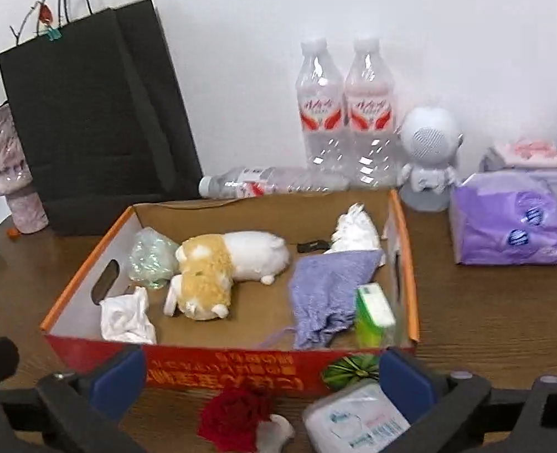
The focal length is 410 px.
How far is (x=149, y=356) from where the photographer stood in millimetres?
313

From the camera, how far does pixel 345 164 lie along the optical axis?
0.552m

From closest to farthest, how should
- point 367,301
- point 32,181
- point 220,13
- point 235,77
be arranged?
1. point 367,301
2. point 220,13
3. point 235,77
4. point 32,181

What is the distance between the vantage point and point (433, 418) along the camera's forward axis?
69 millimetres

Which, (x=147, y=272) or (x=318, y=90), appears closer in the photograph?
(x=147, y=272)

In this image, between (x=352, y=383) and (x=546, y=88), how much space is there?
48.6 cm

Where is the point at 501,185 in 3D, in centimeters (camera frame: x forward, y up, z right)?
(40.5, 4.8, 24.6)

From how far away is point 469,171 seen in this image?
0.567m

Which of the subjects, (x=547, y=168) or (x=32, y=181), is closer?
(x=547, y=168)

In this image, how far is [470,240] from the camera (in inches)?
15.99

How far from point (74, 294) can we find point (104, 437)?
0.372 m

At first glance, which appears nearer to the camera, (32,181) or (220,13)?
(220,13)

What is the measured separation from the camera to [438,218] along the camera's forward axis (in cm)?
51.3

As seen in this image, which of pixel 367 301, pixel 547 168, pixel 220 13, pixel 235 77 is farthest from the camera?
pixel 235 77

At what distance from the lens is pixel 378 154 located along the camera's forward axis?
0.528 meters

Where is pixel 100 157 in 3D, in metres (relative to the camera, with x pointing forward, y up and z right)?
(0.540, 0.100, -0.250)

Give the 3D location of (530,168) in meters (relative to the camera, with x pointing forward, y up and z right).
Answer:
(0.449, 0.079, 0.320)

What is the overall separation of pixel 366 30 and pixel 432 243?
0.287m

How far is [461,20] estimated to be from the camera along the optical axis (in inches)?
17.85

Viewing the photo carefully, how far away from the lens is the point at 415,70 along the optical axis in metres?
0.506

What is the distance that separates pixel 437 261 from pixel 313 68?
0.281m

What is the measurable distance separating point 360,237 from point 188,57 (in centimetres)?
35.7

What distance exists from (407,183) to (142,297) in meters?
0.386
